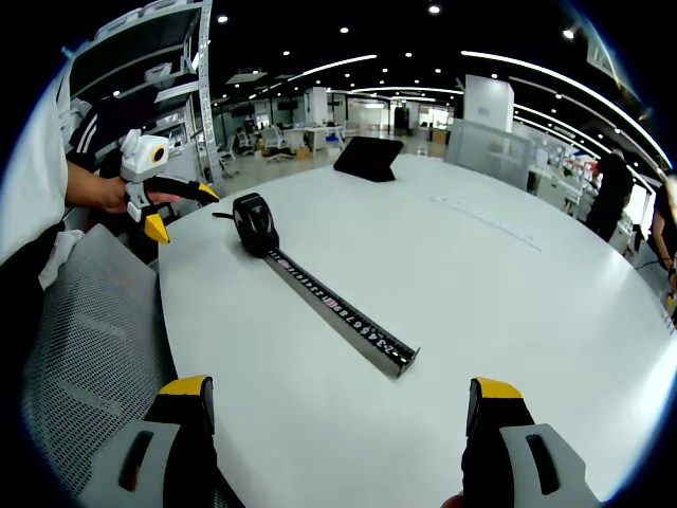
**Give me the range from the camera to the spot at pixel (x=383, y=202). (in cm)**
~46.0 cm.

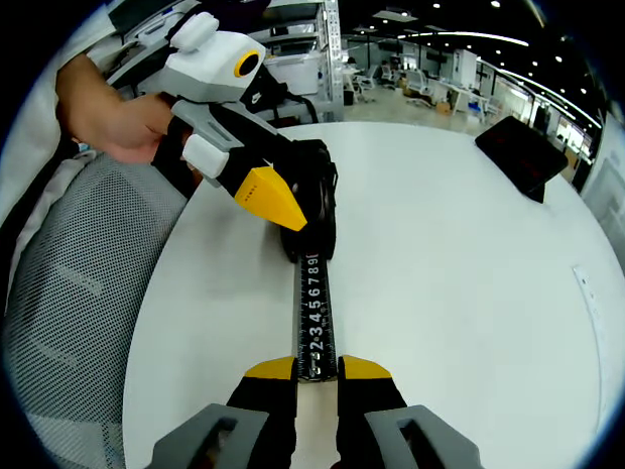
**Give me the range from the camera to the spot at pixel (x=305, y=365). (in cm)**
~10.5 cm.

